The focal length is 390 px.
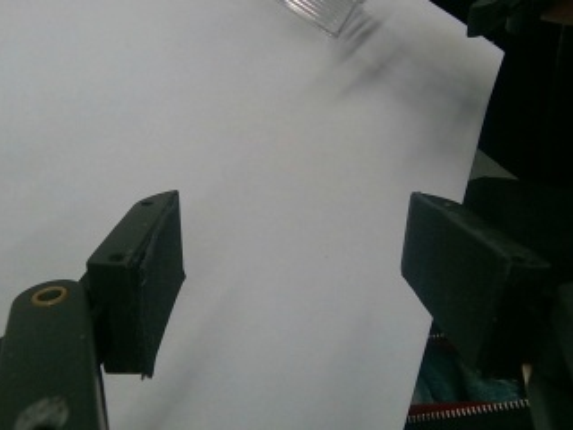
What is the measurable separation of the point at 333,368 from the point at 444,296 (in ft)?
0.357

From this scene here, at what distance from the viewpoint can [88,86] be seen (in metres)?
0.213

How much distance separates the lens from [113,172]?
19.0 centimetres

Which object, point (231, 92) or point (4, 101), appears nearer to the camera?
point (4, 101)

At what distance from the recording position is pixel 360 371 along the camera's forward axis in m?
0.188

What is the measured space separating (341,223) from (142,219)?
16.6 centimetres

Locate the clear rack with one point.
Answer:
(323,15)

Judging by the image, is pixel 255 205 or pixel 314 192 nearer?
pixel 255 205

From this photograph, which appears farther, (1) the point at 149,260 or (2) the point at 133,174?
(2) the point at 133,174

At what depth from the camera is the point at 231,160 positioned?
0.228 m

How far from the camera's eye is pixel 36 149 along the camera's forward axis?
17.9 centimetres

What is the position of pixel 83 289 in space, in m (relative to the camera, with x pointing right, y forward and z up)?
(-0.037, 0.069, -0.014)

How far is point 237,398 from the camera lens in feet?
0.518

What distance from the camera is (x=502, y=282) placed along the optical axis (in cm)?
7.3

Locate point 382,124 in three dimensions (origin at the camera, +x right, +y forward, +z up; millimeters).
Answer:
(74, 313, 71)

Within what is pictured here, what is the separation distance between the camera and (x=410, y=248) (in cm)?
10.3

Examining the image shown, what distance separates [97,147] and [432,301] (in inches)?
6.88
